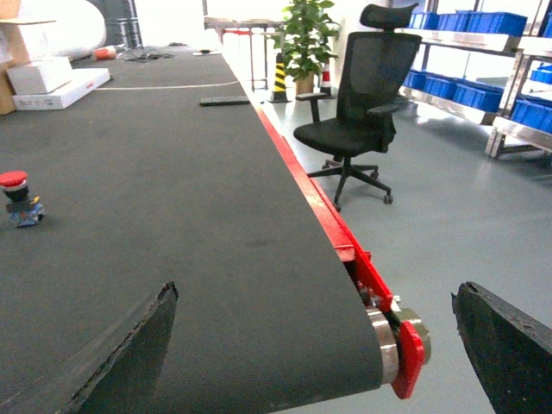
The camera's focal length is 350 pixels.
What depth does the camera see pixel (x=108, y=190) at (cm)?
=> Approx. 64 cm
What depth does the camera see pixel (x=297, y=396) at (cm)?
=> Approx. 35 cm
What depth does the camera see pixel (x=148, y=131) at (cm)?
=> Approx. 95 cm
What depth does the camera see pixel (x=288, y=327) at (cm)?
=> Approx. 37 cm
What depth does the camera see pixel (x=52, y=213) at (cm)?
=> Approx. 56 cm
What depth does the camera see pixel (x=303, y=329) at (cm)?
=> Approx. 37 cm
